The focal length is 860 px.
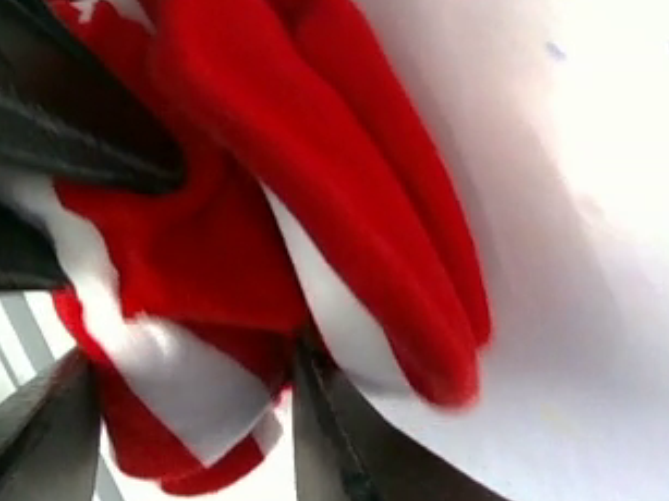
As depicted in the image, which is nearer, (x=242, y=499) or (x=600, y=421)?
(x=600, y=421)

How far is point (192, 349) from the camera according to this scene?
5.09 inches

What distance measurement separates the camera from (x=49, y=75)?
110 mm

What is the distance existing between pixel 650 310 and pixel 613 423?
0.069 ft

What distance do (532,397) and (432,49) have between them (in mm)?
54

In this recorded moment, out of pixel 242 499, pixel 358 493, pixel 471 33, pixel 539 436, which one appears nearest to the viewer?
pixel 358 493

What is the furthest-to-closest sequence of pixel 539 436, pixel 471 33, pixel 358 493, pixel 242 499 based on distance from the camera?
pixel 242 499
pixel 539 436
pixel 471 33
pixel 358 493

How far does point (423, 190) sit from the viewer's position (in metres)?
0.11

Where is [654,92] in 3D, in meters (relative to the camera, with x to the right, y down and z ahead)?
(0.034, -0.017, 0.097)

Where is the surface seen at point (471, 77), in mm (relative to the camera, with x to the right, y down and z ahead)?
(17, -21, 109)

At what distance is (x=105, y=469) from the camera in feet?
0.83

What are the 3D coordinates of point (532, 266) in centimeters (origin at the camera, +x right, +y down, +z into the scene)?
(2.6, 0.2, 11.9)

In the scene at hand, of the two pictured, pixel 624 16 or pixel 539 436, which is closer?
pixel 624 16

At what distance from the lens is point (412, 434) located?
0.15 metres

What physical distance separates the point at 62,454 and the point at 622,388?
0.249ft

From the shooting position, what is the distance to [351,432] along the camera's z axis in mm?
102

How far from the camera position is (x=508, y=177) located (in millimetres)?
114

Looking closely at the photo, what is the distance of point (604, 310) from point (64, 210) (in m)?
0.07

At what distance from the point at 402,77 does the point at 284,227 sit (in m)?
0.03

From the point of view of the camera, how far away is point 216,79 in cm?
9.5

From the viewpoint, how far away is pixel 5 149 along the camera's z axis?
95mm

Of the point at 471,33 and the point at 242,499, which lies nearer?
the point at 471,33

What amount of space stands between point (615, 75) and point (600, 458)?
0.06 m
